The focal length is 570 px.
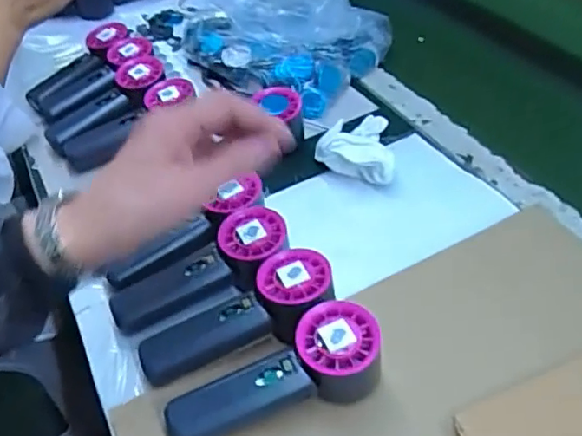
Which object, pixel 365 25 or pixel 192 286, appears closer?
pixel 192 286

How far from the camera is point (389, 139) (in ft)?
2.056

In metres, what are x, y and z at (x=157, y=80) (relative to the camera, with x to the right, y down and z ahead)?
(-0.153, -0.157, 0.633)

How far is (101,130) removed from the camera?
61.4cm

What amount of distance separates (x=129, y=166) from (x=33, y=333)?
110 millimetres

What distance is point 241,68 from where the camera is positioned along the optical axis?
0.698 m

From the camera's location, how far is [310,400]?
0.403m

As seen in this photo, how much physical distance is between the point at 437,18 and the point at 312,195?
0.481 meters

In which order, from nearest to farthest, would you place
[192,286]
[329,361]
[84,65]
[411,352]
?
[329,361] < [192,286] < [411,352] < [84,65]

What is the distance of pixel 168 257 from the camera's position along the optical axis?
0.486 meters

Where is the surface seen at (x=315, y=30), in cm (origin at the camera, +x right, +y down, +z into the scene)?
(2.8, -22.8, 69.1)

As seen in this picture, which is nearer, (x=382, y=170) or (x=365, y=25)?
(x=382, y=170)

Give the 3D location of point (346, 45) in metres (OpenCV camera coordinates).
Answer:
(0.067, -0.213, 0.706)

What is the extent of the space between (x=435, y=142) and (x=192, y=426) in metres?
0.400

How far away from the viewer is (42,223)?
33.0 cm

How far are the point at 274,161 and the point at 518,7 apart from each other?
61.6 centimetres

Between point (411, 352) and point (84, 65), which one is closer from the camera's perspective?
point (411, 352)

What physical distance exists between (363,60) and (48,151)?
1.311ft

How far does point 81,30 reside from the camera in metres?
0.879

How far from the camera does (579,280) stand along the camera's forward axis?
1.796ft

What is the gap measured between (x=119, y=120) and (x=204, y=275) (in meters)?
0.246

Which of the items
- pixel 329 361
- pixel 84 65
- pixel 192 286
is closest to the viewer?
pixel 329 361

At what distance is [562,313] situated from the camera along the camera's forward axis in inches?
22.43
